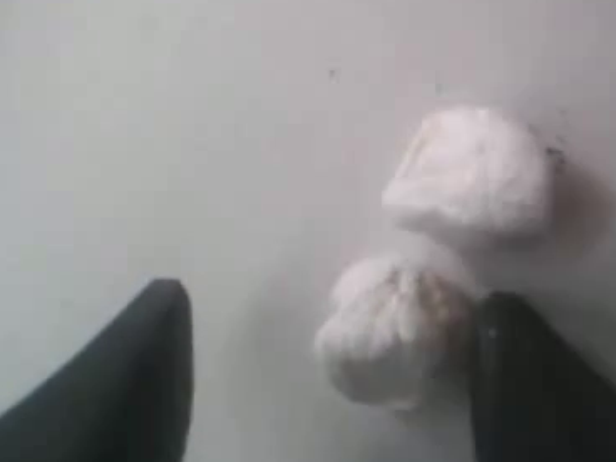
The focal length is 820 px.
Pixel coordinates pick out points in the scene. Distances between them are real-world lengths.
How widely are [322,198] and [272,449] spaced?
0.042 metres

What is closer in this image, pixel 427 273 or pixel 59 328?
pixel 427 273

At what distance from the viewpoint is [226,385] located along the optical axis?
0.461 feet

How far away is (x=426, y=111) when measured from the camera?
0.124m

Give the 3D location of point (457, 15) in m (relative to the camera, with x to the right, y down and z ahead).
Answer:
(0.023, -0.032, 0.121)

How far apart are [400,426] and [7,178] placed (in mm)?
79

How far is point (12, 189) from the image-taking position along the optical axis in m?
0.147

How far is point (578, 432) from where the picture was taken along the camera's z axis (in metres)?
0.084

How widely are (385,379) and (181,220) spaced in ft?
0.142

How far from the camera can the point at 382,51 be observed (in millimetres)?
125

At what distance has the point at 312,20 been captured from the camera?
127 millimetres

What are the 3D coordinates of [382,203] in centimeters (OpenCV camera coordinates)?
(1.2, -0.4, 12.8)

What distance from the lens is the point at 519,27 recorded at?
119mm

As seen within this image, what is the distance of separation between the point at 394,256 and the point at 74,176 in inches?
2.24

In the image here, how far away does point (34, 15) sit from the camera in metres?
0.141

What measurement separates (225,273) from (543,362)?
0.058 metres

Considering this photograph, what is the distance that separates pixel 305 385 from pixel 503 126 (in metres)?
0.055

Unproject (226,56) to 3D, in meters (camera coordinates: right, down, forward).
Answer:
(-0.013, -0.028, 0.132)

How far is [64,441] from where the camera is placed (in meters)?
0.078

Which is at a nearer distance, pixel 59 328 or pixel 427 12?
pixel 427 12
